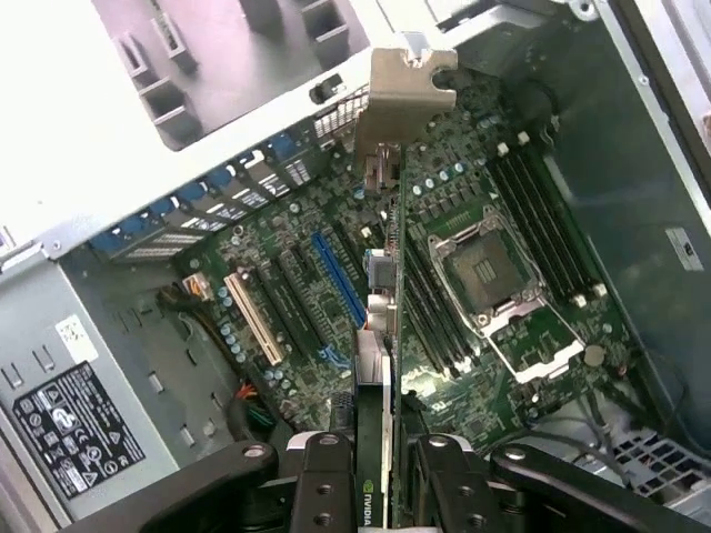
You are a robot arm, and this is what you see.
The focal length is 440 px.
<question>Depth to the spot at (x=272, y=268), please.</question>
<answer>Estimated at 38.0 centimeters.</answer>
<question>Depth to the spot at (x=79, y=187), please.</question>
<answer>Estimated at 39.7 centimeters.</answer>
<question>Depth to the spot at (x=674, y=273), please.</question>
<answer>Estimated at 29.8 centimeters.</answer>
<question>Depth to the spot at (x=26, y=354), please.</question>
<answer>Estimated at 23.8 centimeters.</answer>
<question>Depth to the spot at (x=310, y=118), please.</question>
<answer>Estimated at 23.9 centimeters.</answer>
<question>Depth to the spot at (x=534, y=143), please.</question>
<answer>Estimated at 37.9 centimeters.</answer>
